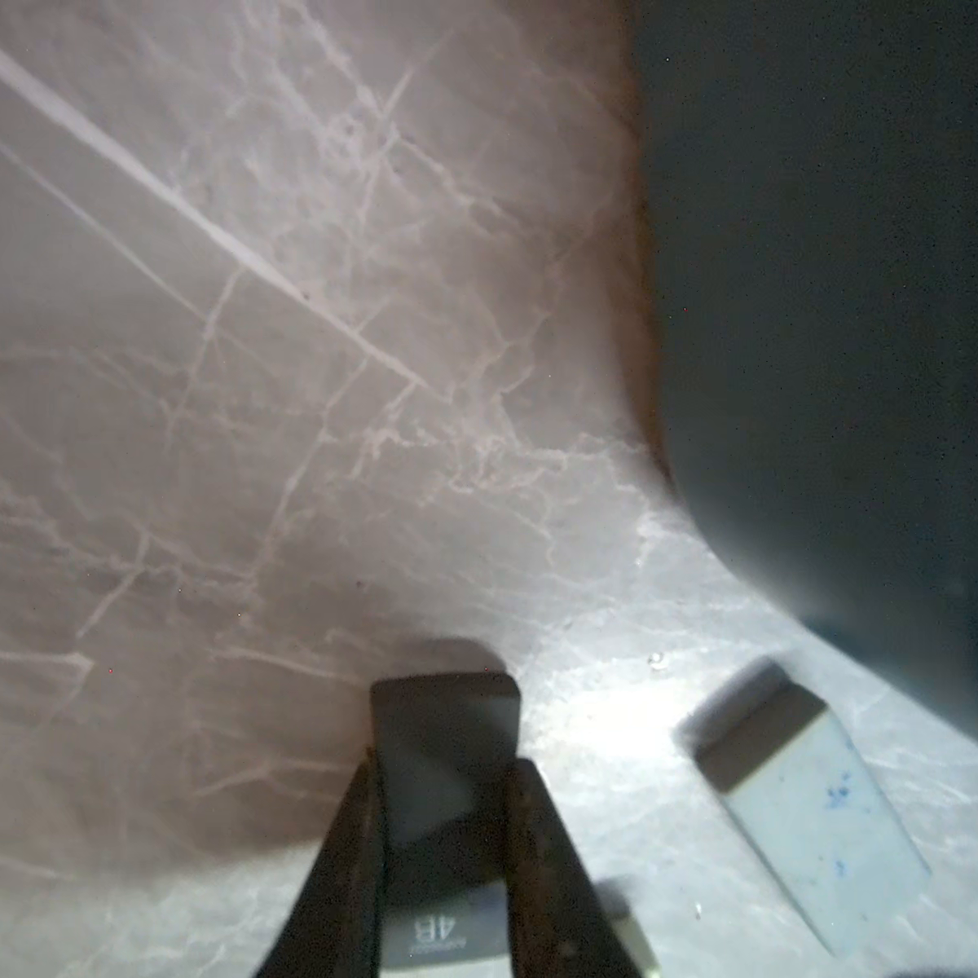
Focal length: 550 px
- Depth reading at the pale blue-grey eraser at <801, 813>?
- Approx. 9.9 cm.
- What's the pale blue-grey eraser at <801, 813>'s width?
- Approx. 2.5 cm.
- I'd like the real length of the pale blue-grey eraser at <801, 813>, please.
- Approx. 4.5 cm.
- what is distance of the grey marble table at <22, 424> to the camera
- Approx. 8.4 cm.
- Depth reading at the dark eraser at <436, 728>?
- Approx. 8.9 cm.
